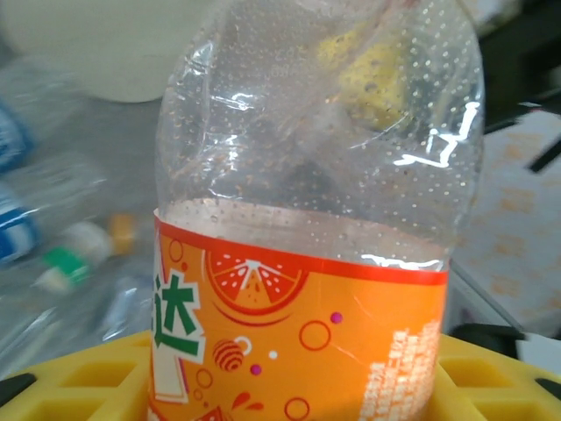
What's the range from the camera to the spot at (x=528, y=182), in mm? Maybe 530 millimetres.
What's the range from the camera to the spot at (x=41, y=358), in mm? Maybe 264 millimetres.
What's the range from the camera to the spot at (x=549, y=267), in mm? Maybe 581 millimetres.
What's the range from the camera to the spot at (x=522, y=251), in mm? Maybe 589 millimetres.
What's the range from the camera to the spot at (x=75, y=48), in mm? Maybe 366 millimetres.
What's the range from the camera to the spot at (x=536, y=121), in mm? Maybe 485 millimetres.
